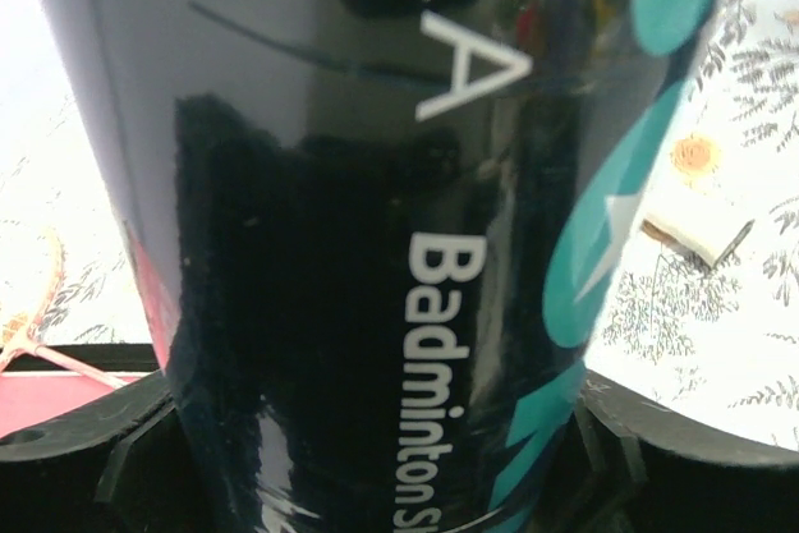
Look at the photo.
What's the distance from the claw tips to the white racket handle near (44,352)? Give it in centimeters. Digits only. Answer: 36.2
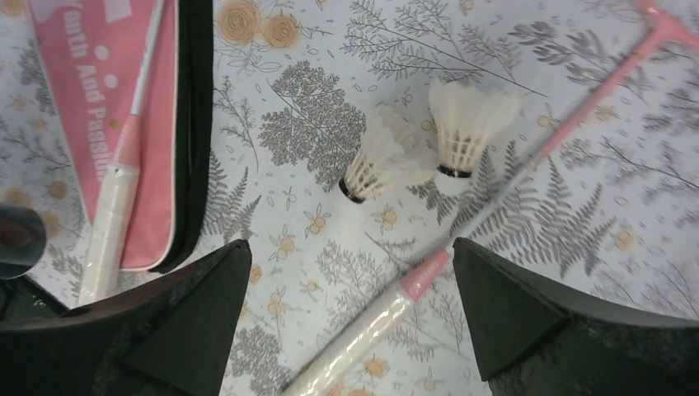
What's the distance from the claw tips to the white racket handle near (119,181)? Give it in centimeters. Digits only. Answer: 25.2
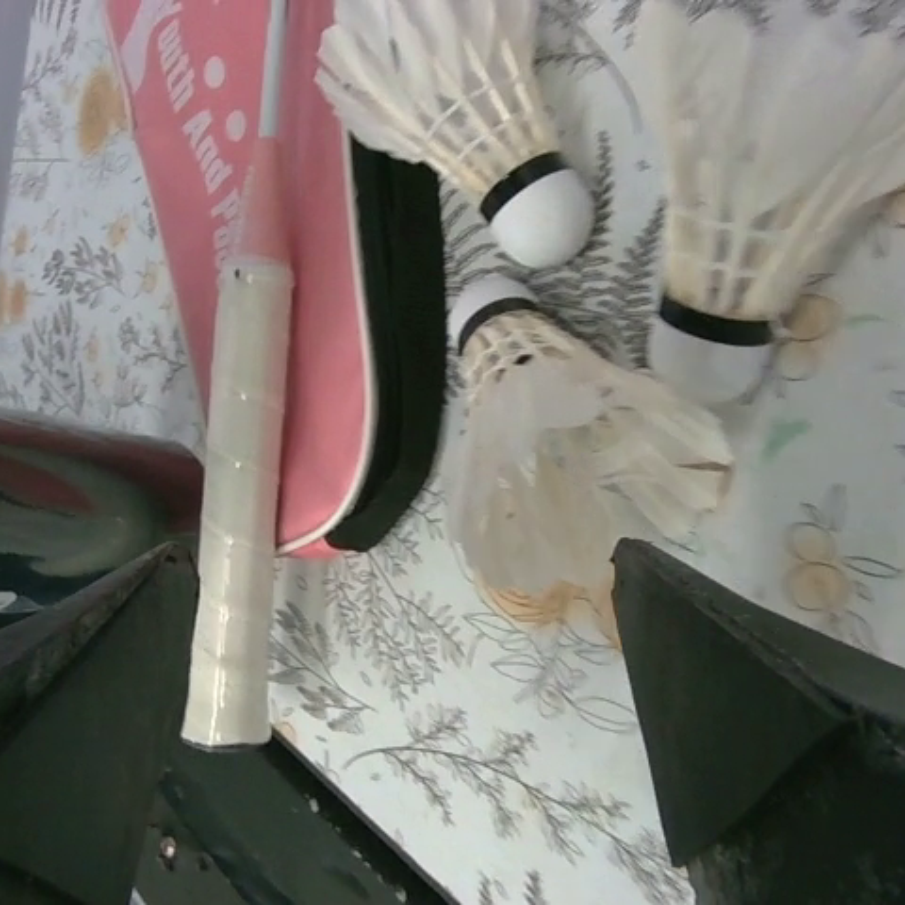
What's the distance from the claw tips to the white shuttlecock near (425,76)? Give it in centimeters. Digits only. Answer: 12.9
